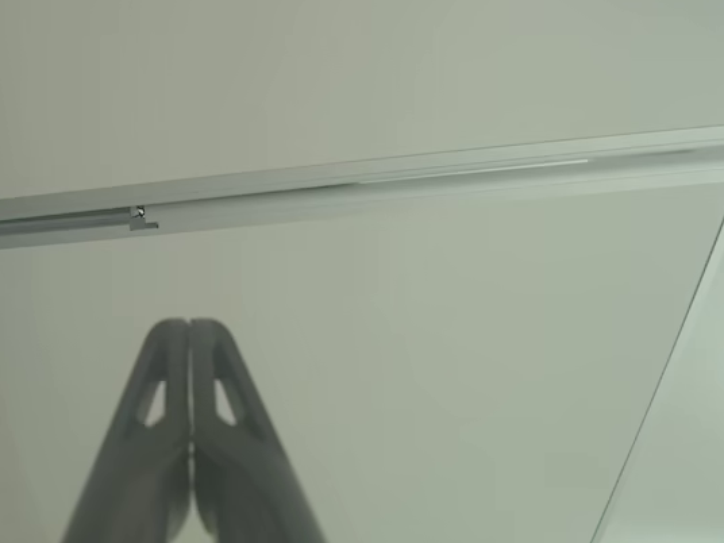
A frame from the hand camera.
What depth would a depth sensor at the camera report for point (92, 130)? Tell me briefly.
Answer: It's roughly 56 centimeters from the lens.
Quick one: depth of point (272, 277)? Tell me briefly.
Answer: I'd estimate 69 centimeters.
Estimate the distance between the camera and point (482, 33). Tell me briefly.
Answer: Looks like 63 centimeters.
How distant is point (92, 130) from point (285, 233)? Tell me briefly.
Answer: They're about 21 centimeters apart.
